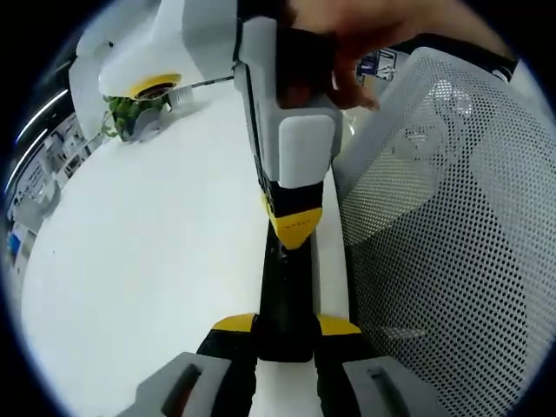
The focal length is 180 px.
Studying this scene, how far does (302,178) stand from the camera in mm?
68

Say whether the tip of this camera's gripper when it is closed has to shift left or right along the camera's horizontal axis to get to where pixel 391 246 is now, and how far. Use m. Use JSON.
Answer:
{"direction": "right", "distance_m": 0.095}

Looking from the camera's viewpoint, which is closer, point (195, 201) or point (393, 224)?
point (393, 224)

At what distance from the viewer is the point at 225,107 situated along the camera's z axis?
0.46 meters

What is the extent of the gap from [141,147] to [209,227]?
410mm

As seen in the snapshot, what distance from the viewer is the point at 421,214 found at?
120 millimetres

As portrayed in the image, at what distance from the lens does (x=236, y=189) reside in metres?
0.22

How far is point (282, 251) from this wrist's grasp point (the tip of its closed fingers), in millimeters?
35

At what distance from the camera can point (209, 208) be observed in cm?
19.8

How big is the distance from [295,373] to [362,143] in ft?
0.79

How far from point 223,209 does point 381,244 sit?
0.17 m

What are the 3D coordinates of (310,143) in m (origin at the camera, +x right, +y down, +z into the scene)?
(0.007, -0.026, 0.056)

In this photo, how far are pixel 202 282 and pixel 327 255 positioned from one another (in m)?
0.11

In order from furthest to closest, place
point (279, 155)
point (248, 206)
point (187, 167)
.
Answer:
1. point (187, 167)
2. point (248, 206)
3. point (279, 155)

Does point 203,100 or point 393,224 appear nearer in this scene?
point 393,224

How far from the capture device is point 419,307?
10.2 centimetres

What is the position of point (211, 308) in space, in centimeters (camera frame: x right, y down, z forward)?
(-6.3, 7.1, 13.0)

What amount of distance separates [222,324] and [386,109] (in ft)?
0.78

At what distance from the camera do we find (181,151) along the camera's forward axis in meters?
0.29

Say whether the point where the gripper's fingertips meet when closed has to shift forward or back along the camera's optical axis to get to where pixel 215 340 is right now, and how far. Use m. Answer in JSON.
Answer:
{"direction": "back", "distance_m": 0.053}

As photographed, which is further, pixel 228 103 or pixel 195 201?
pixel 228 103

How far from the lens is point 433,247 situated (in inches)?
4.08

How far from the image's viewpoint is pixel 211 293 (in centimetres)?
13.9

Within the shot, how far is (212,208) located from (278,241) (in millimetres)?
98

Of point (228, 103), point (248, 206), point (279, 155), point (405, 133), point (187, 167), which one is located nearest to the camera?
point (279, 155)

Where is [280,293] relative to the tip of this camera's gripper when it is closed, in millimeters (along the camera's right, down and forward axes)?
(-3, 0, 2)

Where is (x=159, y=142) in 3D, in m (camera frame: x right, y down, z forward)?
(-0.317, -0.198, 0.340)
